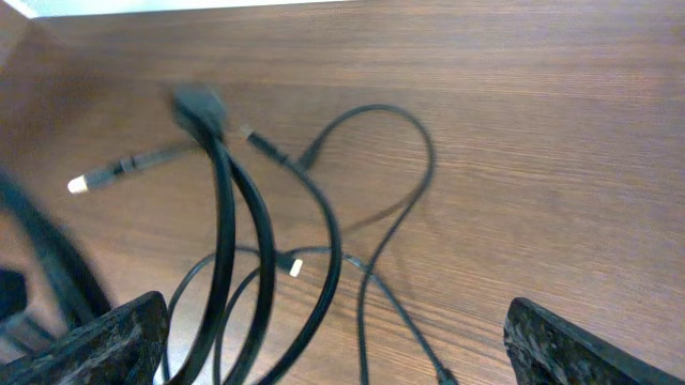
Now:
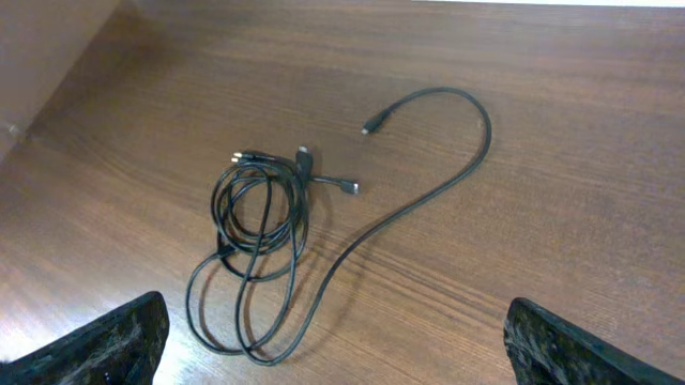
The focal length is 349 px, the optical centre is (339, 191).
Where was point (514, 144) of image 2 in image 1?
[457, 145]
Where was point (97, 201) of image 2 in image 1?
[23, 258]
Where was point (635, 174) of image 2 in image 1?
[578, 164]
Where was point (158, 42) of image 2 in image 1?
[76, 71]
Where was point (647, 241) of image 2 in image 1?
[597, 232]
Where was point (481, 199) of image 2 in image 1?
[430, 208]
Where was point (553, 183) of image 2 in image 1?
[501, 182]
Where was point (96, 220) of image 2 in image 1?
hidden
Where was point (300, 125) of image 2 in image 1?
[235, 148]
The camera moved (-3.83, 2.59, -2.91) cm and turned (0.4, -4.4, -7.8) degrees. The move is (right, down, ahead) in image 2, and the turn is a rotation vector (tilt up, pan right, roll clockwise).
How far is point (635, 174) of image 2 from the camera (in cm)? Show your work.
Match in image 1: (578, 164)
Lens distortion: small
With the camera's turn undone = (578, 164) rotated by (-0.4, 4.4, 7.8) degrees = (621, 201)
Disparity in y = 201 - 174 = 27 px
Pixels from centre = 201 - 191 = 10 px
Depth = (focal length × move down - pixels from centre × move ahead) / disparity = (349 × 2.59 - 10 × (-2.91)) / 27 = (903.91 - (-29.1)) / 27 = 933.01 / 27 = 34.6 cm
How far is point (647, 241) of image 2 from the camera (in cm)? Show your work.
Match in image 1: (597, 232)
Lens distortion: small
With the camera's turn undone = (597, 232) rotated by (-0.4, 4.4, 7.8) degrees = (632, 276)
Disparity in y = 276 - 241 = 35 px
Pixels from centre = 276 - 191 = 85 px
Depth = (focal length × move down - pixels from centre × move ahead) / disparity = (349 × 2.59 - 85 × (-2.91)) / 35 = (903.91 - (-247.35)) / 35 = 1151.26 / 35 = 32.9 cm
